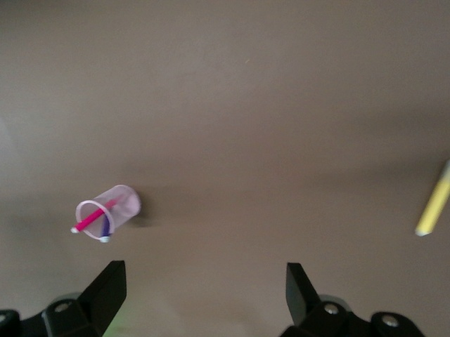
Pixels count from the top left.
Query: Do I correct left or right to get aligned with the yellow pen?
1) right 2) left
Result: 1
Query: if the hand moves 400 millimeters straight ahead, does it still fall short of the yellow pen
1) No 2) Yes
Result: 1
